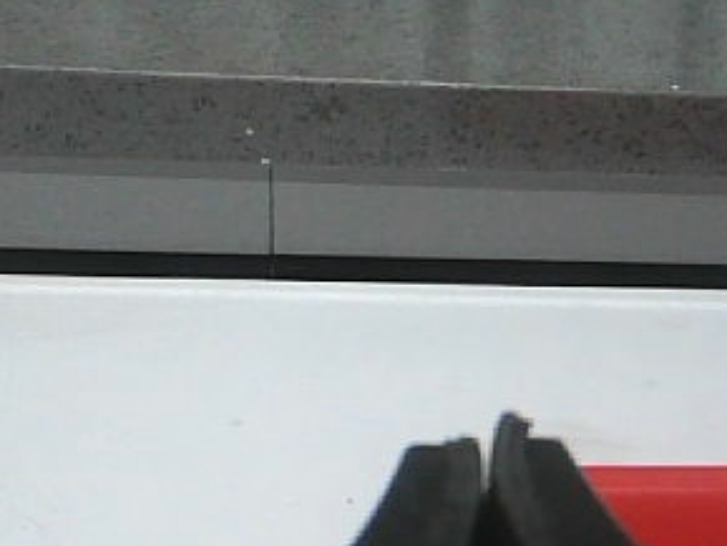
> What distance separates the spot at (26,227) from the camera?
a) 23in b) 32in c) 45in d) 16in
a
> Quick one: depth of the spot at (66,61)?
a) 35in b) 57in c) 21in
c
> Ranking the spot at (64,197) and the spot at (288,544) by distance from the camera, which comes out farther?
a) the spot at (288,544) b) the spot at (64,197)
b
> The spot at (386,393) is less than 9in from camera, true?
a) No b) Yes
a
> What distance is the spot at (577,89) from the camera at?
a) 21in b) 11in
a
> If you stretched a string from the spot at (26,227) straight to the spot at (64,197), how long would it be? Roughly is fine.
1in
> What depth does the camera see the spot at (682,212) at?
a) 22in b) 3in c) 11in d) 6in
a
